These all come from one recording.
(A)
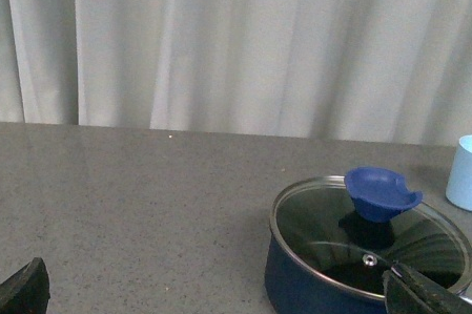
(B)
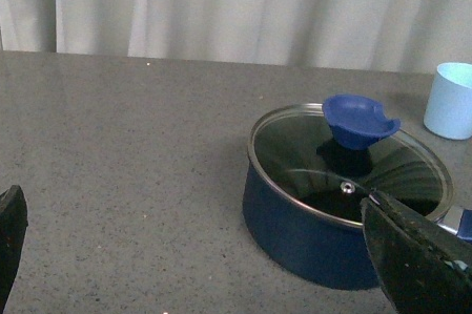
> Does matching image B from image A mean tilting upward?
No.
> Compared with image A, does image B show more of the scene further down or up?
Down.
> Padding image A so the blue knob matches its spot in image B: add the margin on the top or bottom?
Bottom.
